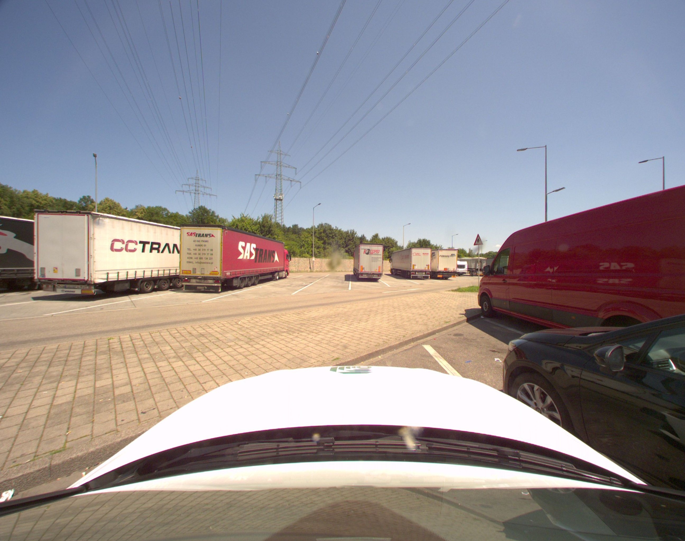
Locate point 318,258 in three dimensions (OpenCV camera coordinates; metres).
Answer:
(-5.92, -2.13, 51.65)

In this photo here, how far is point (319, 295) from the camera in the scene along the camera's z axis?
1469 cm

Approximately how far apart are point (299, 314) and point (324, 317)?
99cm

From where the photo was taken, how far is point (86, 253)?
11.3 meters

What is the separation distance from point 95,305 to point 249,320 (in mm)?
9069

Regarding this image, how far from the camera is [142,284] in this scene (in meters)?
14.3

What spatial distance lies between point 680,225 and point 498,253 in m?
4.43

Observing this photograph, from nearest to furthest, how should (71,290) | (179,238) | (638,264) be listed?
(638,264), (71,290), (179,238)

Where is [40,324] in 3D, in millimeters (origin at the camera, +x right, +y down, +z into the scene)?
(-8866, 1577, 7410)

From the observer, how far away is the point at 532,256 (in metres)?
5.80

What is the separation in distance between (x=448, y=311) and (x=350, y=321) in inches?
140

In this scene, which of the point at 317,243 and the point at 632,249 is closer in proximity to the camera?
the point at 632,249

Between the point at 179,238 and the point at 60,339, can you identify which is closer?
the point at 60,339

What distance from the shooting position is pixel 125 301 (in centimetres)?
1194

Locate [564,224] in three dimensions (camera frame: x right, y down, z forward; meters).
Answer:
(4.20, -0.84, 4.96)

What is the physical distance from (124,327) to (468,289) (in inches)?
618

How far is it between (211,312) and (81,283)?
7.56 meters

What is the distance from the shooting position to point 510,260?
22.0 feet

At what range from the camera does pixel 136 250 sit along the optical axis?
542 inches

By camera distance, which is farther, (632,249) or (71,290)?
(71,290)

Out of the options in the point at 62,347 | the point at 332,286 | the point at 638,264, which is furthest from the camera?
the point at 332,286

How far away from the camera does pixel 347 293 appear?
623 inches

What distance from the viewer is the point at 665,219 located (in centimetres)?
323
